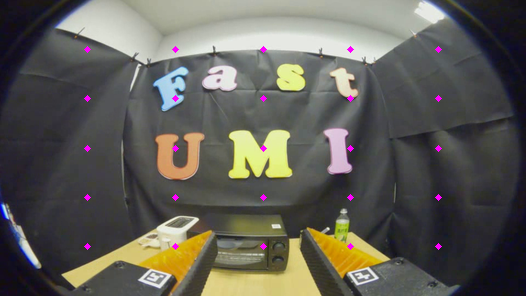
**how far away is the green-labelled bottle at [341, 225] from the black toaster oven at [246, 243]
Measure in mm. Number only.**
413

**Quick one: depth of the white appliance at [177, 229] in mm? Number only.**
549

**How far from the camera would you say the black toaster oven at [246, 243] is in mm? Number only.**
469

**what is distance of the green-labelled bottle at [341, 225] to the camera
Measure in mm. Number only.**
630

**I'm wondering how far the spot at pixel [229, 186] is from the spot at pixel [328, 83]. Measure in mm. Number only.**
1038

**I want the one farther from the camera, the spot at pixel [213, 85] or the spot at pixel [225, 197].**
spot at pixel [213, 85]

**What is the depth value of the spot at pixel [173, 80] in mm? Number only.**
1160

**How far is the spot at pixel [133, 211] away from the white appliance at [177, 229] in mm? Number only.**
592

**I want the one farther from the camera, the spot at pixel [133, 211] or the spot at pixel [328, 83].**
spot at pixel [328, 83]

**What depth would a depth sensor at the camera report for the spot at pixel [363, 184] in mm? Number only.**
973

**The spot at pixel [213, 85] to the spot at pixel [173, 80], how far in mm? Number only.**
349

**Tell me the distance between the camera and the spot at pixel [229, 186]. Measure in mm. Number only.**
950

